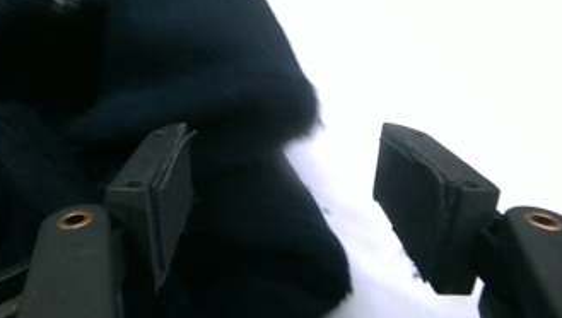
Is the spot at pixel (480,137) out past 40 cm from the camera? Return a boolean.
False

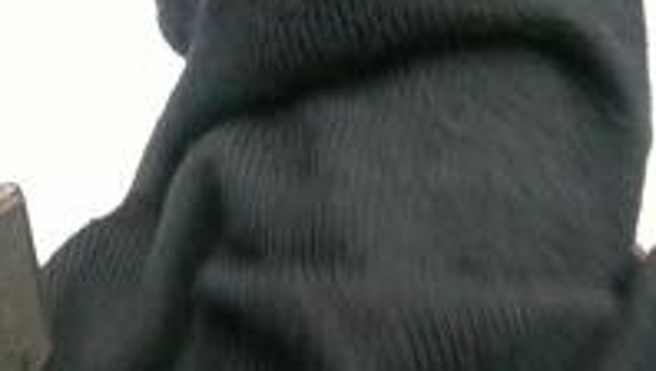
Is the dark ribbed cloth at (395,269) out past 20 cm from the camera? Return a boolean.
False

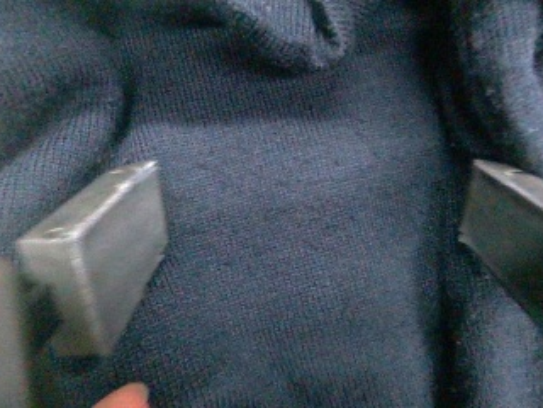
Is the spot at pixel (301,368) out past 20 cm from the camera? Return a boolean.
False

